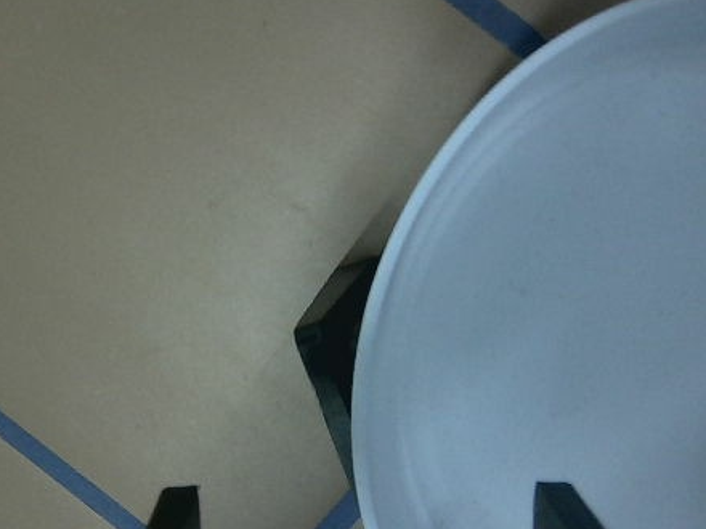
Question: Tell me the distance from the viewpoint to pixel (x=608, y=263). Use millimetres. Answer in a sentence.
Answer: Pixel (x=608, y=263) is at a depth of 218 millimetres.

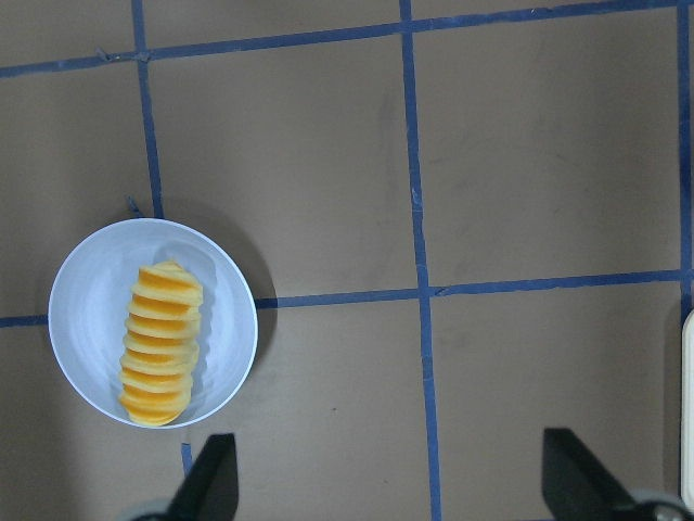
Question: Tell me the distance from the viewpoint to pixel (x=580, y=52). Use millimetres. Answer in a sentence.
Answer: Pixel (x=580, y=52) is at a depth of 440 millimetres.

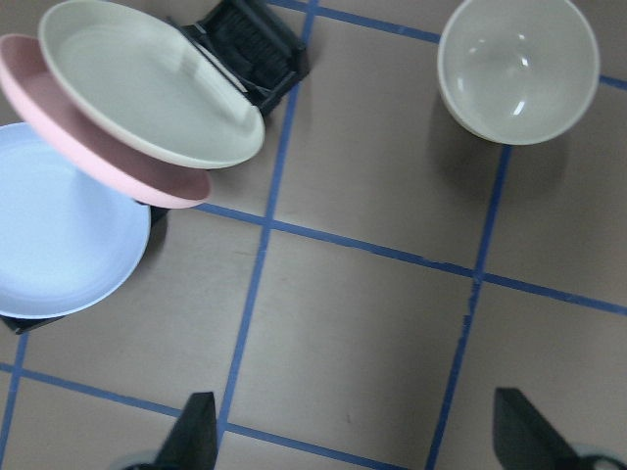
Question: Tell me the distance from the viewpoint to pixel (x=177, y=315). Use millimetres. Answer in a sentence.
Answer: Pixel (x=177, y=315) is at a depth of 514 millimetres.

